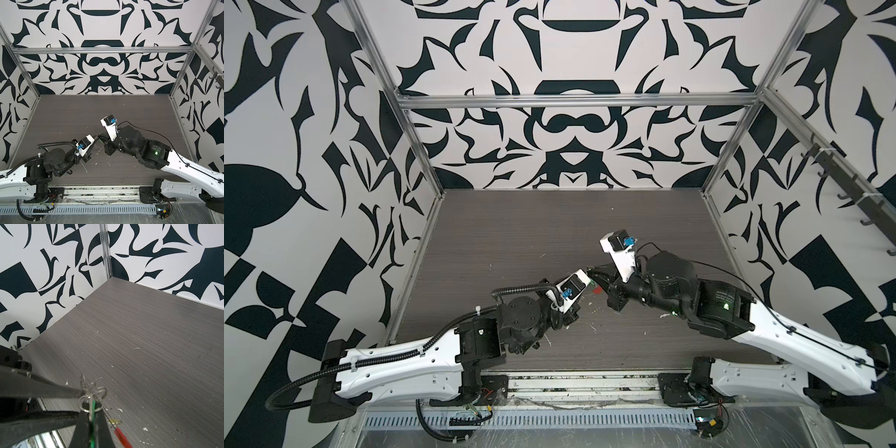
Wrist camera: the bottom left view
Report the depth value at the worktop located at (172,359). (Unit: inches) 18.2
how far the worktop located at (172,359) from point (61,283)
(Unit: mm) 628
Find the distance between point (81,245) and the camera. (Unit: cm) 66.1
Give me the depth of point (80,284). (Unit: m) 0.757
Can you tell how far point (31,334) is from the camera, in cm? 64.5
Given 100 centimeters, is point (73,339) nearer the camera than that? yep
